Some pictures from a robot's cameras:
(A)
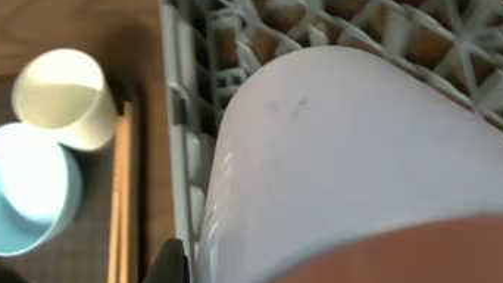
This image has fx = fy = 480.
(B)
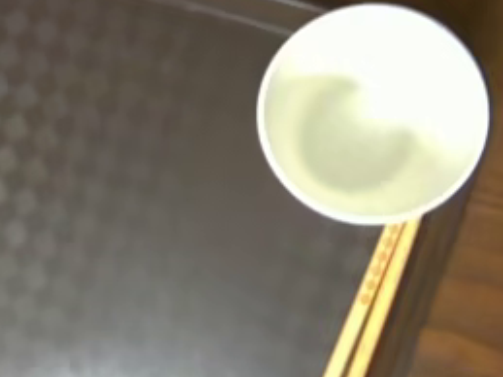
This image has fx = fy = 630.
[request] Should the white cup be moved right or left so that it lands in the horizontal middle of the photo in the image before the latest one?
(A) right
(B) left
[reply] A
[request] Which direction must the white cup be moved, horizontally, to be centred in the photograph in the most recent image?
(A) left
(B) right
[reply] A
